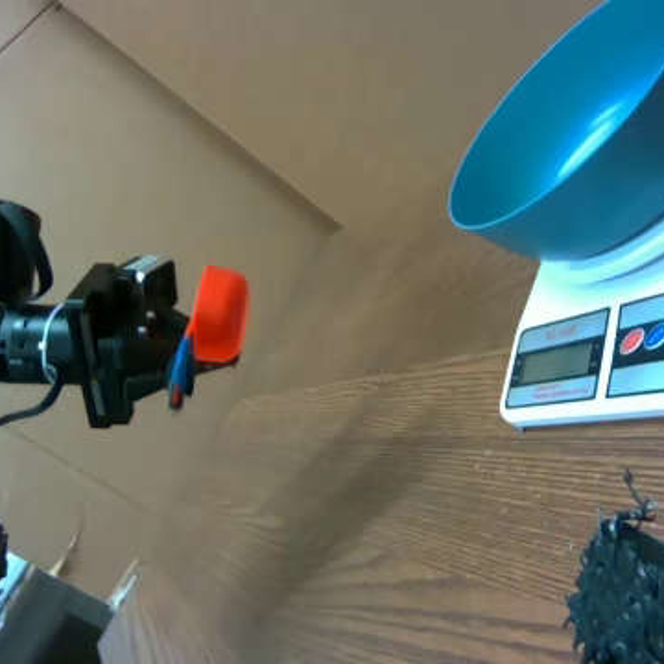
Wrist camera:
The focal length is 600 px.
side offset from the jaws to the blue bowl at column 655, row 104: Right 15.9cm
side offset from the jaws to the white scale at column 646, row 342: Right 17.2cm
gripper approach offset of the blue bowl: 21.5cm
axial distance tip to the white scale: 19.7cm
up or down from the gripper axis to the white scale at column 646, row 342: Down
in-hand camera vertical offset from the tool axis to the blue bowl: Up 5.2cm
